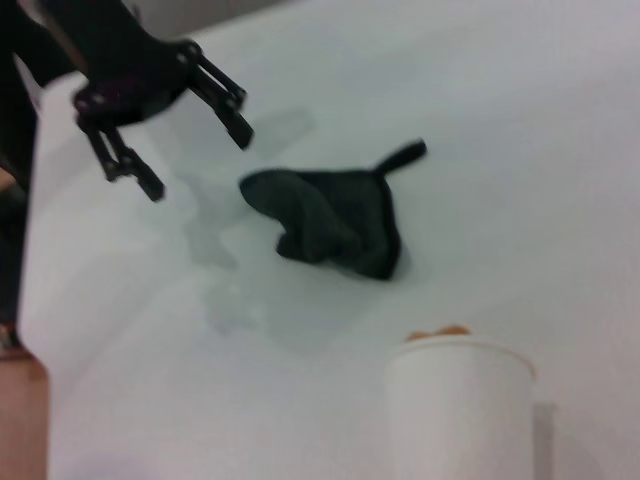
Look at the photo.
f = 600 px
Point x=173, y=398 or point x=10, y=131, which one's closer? Point x=173, y=398.
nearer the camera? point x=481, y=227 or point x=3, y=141 Point x=481, y=227.
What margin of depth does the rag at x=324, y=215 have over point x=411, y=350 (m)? Roughly 0.130 meters.
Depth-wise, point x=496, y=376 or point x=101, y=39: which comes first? Point x=496, y=376.
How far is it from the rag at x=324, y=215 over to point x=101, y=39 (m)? Roughly 0.170 meters.
